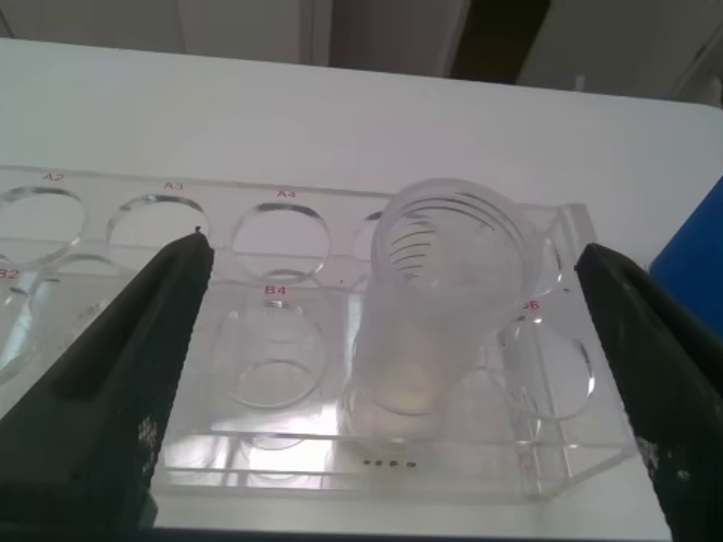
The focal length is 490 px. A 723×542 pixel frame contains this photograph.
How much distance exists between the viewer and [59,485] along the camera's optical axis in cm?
6.2

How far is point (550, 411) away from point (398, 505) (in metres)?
0.073

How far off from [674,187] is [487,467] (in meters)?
0.208

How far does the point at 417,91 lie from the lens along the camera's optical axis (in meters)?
0.301

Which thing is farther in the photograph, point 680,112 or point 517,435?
point 680,112

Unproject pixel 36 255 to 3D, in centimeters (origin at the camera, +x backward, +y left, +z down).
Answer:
(-13.7, 9.3, -0.5)

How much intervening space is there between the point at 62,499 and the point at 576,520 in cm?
17.4

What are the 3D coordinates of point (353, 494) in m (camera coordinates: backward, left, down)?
(-0.170, 0.003, 0.079)

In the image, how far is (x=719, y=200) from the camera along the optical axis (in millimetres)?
188

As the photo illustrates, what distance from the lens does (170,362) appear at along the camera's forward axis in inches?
3.91

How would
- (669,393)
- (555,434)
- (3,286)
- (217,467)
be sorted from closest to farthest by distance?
(669,393), (3,286), (217,467), (555,434)

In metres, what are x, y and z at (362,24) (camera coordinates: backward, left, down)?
(-0.994, -0.002, -0.499)

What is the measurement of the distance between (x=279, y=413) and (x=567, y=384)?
119 millimetres

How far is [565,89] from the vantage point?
138.6 cm

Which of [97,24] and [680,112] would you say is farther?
[97,24]

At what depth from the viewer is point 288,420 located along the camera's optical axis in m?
0.175

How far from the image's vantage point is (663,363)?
0.090 metres

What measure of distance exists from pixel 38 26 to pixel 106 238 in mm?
1265

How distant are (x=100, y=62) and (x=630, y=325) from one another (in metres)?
0.304

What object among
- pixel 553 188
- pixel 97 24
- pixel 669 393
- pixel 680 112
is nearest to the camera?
pixel 669 393

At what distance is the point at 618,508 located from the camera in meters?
0.181

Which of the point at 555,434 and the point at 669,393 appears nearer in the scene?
the point at 669,393

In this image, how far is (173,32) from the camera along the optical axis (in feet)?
3.508
